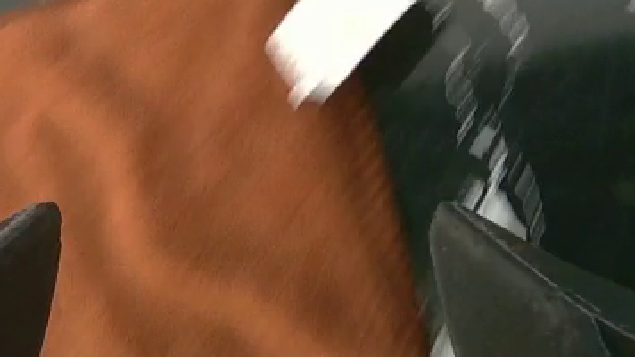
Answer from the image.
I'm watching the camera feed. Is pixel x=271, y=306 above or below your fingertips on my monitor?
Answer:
below
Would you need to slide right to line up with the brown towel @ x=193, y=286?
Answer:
no
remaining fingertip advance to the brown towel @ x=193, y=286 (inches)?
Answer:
approximately 0.6 in
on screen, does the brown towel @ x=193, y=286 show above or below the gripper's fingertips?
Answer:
below
